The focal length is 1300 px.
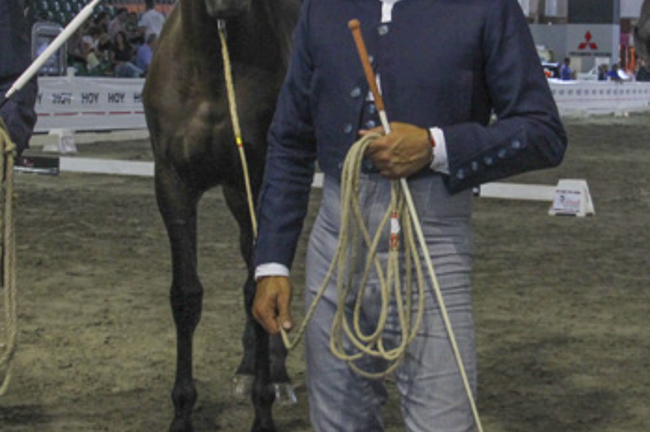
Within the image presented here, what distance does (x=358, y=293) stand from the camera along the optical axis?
2688 mm

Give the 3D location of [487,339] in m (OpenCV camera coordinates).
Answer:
(0.77, 0.59, 6.23)

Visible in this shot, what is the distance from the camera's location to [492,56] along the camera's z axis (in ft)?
8.85

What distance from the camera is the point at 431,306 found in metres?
2.62

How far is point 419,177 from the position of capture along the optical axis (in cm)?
266

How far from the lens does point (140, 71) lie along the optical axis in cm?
2086

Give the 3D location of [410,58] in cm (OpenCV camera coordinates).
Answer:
(18, -33, 269)

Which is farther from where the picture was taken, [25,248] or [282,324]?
[25,248]

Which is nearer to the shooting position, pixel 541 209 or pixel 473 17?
pixel 473 17

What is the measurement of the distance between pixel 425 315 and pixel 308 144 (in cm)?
55

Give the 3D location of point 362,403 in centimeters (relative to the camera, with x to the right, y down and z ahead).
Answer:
(8, 38, 271)

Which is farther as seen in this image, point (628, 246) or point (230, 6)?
point (628, 246)

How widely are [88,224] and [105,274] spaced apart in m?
1.95

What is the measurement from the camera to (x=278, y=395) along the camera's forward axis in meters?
5.20

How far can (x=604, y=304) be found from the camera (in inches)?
279

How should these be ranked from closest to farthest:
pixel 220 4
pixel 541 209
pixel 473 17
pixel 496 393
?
pixel 473 17 < pixel 220 4 < pixel 496 393 < pixel 541 209

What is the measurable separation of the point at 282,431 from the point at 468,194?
7.38 ft

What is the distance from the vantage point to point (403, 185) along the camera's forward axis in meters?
2.60

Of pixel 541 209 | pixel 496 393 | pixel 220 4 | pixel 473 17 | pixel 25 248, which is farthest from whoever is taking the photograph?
pixel 541 209

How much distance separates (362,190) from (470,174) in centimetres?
24

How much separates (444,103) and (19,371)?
339 centimetres

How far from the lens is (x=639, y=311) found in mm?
6889

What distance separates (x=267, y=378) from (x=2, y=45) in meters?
1.90
